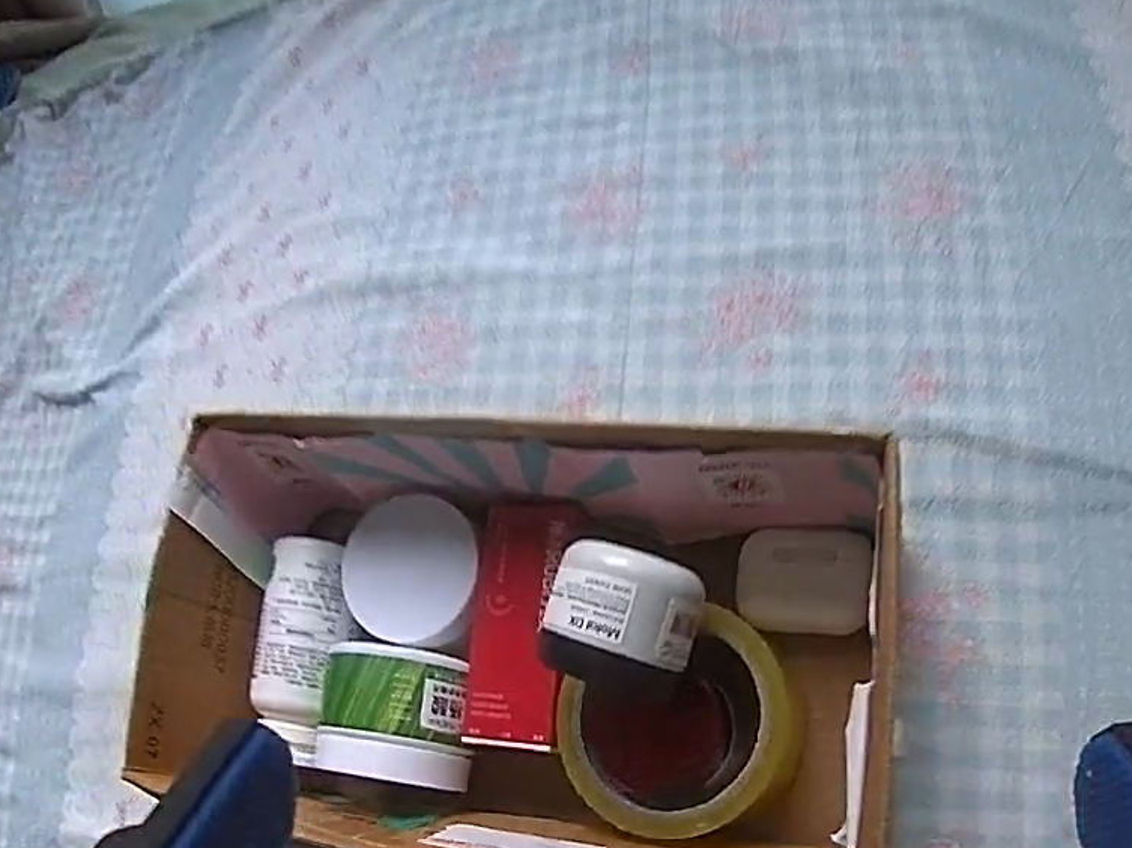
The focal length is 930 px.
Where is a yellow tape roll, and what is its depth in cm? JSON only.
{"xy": [687, 738], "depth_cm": 34.3}
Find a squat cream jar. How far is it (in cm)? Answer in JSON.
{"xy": [623, 618], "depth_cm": 31.4}
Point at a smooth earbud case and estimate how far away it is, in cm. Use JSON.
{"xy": [803, 581], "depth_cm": 37.2}
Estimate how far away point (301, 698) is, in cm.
37.9
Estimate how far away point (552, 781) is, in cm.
37.8
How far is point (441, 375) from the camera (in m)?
0.472
